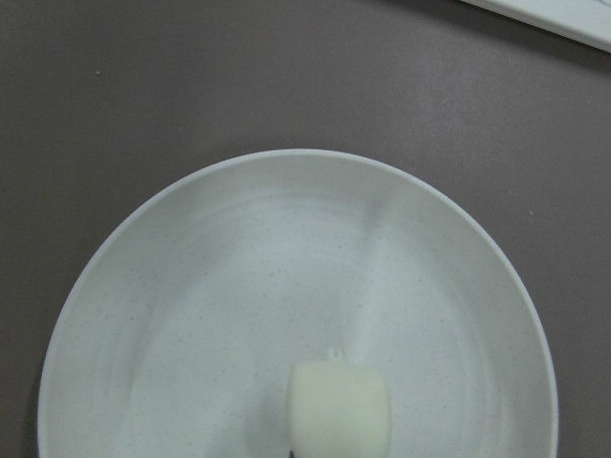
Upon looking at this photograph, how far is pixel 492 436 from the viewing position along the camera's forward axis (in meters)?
0.196

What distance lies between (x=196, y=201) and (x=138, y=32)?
0.100 meters

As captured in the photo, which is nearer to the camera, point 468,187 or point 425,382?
point 425,382

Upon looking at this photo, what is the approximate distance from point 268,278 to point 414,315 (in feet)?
0.223

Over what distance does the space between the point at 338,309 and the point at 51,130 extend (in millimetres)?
156

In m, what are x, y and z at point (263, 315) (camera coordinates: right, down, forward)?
(-0.019, 0.038, 0.204)

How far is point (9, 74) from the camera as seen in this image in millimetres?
218

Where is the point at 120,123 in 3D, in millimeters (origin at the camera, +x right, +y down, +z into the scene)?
(-87, -50, 219)

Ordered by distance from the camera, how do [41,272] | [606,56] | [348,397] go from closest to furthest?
[348,397] < [41,272] < [606,56]

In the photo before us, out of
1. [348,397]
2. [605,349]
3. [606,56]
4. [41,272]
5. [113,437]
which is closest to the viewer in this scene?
[348,397]

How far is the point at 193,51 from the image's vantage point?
23.1cm

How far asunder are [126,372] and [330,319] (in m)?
0.088

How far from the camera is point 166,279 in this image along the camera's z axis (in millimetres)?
196

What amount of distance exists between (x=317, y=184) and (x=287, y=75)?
0.066 meters

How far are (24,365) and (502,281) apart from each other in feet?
0.666

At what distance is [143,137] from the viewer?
219 mm

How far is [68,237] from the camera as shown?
20.5cm

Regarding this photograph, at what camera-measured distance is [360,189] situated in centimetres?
20.4

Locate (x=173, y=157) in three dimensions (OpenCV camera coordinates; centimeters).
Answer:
(-6.2, -3.4, 21.8)

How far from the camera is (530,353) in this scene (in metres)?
0.191

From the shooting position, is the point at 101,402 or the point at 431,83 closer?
the point at 101,402

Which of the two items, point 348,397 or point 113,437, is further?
point 113,437

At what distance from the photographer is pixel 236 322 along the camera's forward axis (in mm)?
202
